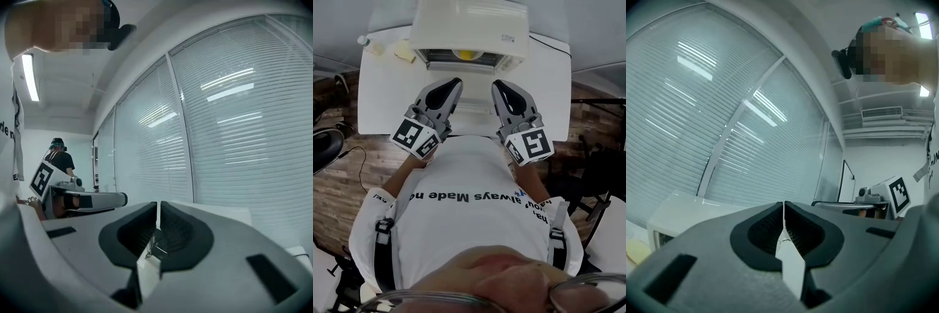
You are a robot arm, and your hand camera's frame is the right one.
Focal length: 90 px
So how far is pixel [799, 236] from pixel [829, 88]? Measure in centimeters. 209.3 centimetres
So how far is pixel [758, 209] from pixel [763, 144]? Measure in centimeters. 50.5 centimetres
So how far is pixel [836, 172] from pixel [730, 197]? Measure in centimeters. 174.9 centimetres
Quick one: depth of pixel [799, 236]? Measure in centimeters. 7.5 centimetres
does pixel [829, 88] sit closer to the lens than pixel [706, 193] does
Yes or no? no
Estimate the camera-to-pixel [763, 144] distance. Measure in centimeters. 56.1 centimetres
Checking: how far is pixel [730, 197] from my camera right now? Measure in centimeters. 42.0 centimetres
